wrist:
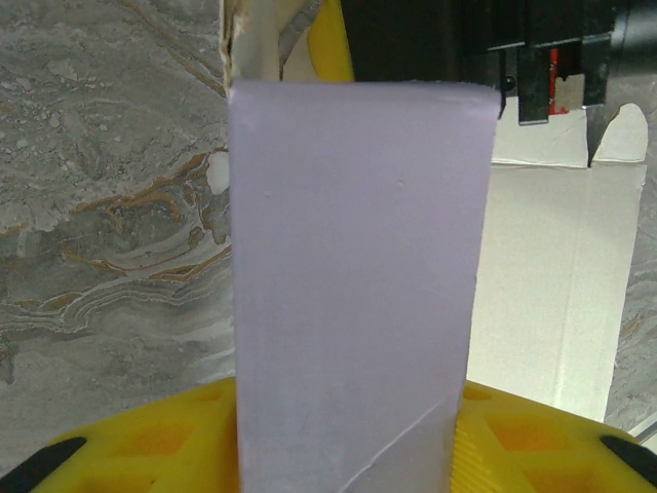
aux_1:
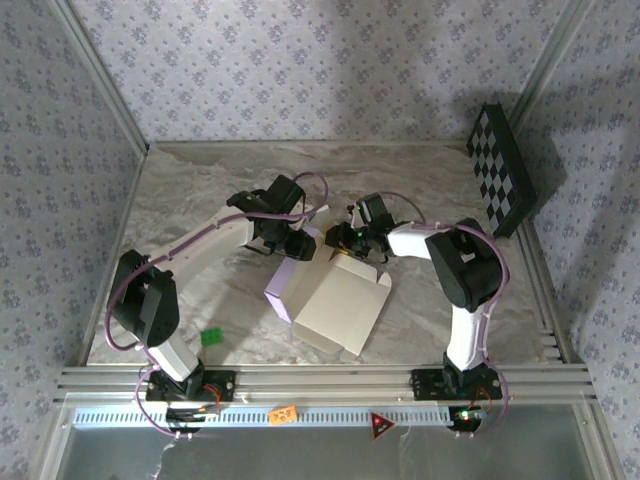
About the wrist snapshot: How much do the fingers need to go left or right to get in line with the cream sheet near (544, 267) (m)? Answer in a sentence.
Compared with the fingertips, the cream sheet near (544, 267) sits off to the side by 0.128 metres to the right.
